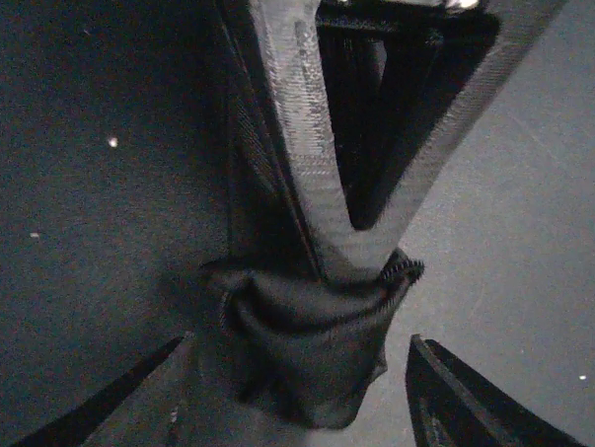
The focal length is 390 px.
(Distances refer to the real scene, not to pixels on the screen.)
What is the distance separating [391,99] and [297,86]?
0.04m

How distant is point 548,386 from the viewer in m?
0.14

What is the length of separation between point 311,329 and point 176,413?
3.3 cm

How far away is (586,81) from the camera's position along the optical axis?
6.11 inches

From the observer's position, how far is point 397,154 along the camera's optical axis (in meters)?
0.08

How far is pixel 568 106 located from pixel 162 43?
15.3cm

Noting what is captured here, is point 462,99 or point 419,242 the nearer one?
point 462,99

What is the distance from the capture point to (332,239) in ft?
0.27

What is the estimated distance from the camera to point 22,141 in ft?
0.33

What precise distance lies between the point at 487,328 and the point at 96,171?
0.13 m

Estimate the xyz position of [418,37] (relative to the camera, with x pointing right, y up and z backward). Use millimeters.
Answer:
(25, 38, -80)

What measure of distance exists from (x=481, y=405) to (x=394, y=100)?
0.211 feet

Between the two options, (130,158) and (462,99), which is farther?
(130,158)

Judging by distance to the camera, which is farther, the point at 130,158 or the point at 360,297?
the point at 130,158

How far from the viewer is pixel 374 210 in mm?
85

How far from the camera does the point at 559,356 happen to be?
0.14 meters

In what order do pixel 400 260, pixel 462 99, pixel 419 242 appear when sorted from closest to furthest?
pixel 462 99 < pixel 400 260 < pixel 419 242

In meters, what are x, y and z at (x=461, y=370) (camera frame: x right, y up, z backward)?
(0.031, -0.028, -0.072)

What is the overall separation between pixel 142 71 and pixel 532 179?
0.457ft

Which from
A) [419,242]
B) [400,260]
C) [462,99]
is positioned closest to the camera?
[462,99]

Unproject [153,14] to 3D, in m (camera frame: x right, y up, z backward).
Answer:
(-0.042, 0.061, -0.112)

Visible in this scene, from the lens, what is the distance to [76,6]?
107mm

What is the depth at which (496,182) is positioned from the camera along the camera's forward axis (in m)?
0.14
